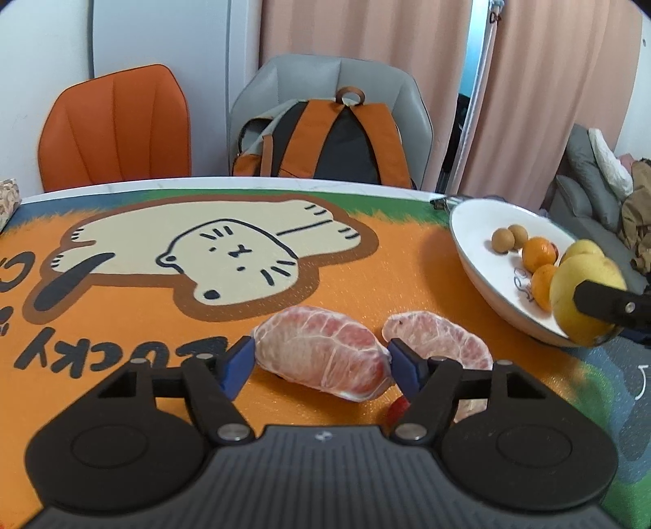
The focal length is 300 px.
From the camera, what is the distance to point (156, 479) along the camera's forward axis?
0.133ft

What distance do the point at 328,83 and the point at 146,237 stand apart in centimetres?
60.5

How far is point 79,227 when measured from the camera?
0.26 meters

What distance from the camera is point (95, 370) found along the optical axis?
0.491ft

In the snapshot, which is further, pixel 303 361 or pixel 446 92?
pixel 446 92

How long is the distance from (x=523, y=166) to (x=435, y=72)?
2.510 feet

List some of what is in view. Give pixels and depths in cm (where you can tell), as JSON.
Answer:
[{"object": "orange cat mat", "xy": [122, 325], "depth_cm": 18.1}, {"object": "held pear", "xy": [567, 293]}, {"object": "backpack", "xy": [325, 138], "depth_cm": 56.4}, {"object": "small red fruit", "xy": [398, 409]}, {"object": "orange chair", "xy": [118, 126], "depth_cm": 65.1}]

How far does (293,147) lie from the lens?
55.0cm

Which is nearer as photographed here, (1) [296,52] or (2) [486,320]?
(2) [486,320]

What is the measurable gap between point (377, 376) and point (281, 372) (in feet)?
0.15

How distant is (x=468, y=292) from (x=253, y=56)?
110.3 centimetres

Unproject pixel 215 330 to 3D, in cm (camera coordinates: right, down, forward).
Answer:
(-7.2, 3.9, 19.1)

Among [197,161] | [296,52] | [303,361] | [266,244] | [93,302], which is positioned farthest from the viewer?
[296,52]

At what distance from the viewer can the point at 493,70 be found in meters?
1.05

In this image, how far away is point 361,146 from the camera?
56.8 cm

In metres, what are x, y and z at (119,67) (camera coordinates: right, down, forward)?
(-0.637, -0.640, 0.618)

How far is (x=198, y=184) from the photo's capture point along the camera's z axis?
344 millimetres

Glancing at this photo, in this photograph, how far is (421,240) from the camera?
0.29 metres
